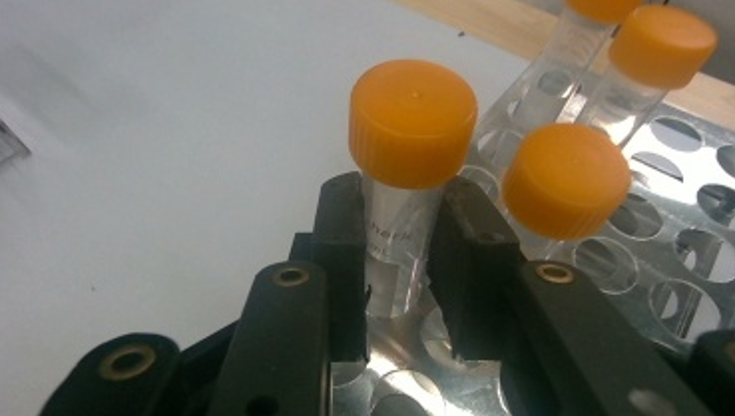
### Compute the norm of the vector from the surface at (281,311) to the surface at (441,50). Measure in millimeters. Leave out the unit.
285

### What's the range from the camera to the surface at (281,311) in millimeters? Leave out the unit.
62

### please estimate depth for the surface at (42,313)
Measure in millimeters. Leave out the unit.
194

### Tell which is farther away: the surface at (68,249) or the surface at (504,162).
surface at (68,249)

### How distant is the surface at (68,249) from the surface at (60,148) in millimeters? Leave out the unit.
74

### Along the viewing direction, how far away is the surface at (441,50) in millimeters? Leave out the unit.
308

